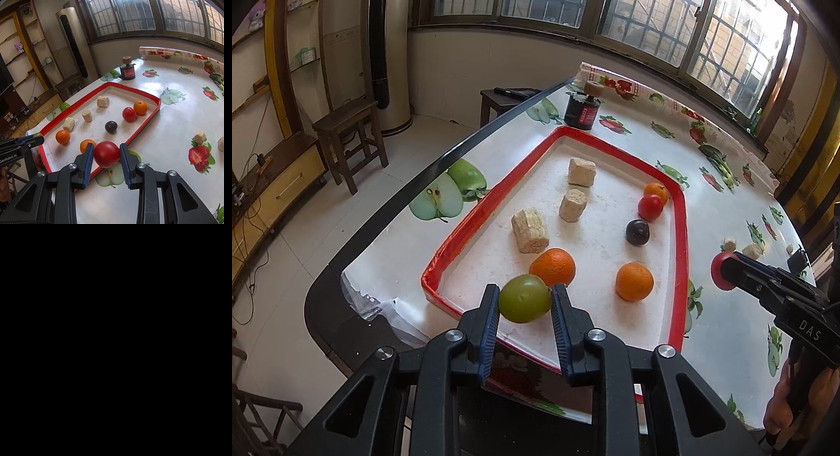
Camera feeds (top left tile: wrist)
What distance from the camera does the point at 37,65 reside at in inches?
55.70

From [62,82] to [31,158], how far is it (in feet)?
4.95

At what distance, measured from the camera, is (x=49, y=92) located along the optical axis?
1681 mm

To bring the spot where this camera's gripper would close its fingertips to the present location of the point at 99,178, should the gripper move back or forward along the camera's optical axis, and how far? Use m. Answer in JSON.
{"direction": "forward", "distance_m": 0.040}

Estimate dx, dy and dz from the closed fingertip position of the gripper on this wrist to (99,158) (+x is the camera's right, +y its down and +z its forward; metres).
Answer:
(-0.007, 0.006, -0.019)

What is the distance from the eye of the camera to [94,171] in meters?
0.15

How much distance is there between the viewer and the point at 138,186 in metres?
0.06

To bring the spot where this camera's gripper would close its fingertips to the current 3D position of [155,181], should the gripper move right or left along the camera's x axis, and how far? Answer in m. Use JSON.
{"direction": "right", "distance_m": 0.037}

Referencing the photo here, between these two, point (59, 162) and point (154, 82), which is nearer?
point (59, 162)

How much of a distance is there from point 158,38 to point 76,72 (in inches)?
67.09

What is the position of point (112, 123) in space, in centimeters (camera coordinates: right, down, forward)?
(0.0, 2.4, 22.8)

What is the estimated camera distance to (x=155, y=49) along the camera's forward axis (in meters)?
0.46

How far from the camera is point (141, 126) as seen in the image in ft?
0.65

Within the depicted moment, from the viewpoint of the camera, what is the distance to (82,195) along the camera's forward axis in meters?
0.14

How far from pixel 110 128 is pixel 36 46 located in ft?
6.87

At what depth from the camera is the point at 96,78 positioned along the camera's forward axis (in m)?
2.07

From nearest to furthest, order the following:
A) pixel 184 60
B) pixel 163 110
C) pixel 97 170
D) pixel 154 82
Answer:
pixel 97 170 → pixel 163 110 → pixel 154 82 → pixel 184 60

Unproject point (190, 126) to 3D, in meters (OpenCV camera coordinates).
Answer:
(0.185, 0.031, 0.197)

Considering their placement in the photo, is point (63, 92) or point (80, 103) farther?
point (63, 92)

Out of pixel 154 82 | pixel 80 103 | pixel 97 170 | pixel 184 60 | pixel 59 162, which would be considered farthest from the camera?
pixel 184 60

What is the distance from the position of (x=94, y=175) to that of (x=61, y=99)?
5.802 ft

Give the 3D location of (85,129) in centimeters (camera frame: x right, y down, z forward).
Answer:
(-6.7, 4.4, 26.1)

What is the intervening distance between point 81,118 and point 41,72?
6.119ft

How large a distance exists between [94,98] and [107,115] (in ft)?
0.32

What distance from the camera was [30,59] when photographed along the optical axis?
4.172 feet

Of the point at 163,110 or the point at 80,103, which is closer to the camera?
the point at 163,110

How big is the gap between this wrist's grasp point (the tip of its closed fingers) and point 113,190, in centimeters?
9.1
